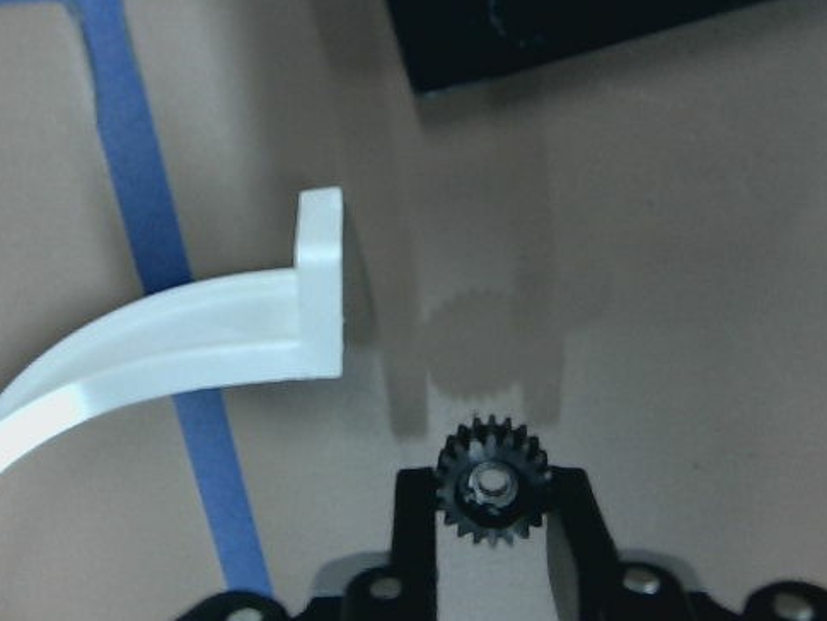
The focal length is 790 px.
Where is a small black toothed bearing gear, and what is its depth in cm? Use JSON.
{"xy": [495, 468], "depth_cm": 15.0}
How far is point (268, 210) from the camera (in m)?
0.15
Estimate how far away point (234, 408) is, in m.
0.17
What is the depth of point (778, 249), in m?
0.16
